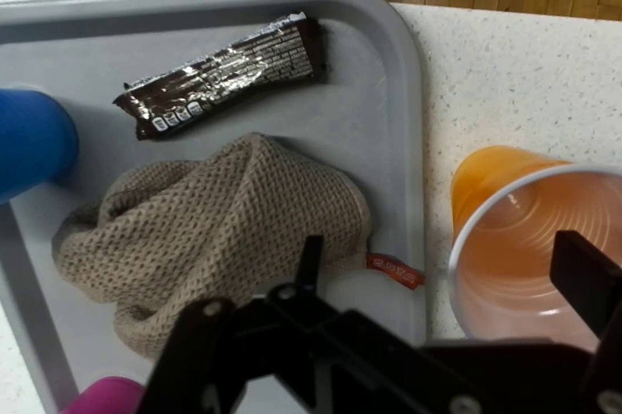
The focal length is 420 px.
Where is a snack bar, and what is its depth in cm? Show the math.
Position in the image: (221, 77)
Edges: (128, 114), (320, 38)
Apparent size = √((320 - 128)² + (114 - 38)²) = 206 px
Physical size ≈ 12.1 cm
Depth = focal length × physical size / apparent size = 420 × 12.1 / 206 = 24.7 cm
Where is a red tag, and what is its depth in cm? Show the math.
Position in the image: (394, 270)
Edges: (366, 256), (422, 283)
Apparent size = √((422 - 366)² + (283 - 256)²) = 62 px
Physical size ≈ 4.4 cm
Depth = focal length × physical size / apparent size = 420 × 4.4 / 62 = 29.8 cm
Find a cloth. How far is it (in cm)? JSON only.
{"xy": [235, 224], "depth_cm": 20.8}
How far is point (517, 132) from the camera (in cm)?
26.3
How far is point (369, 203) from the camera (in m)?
0.280
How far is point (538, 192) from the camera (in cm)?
26.1
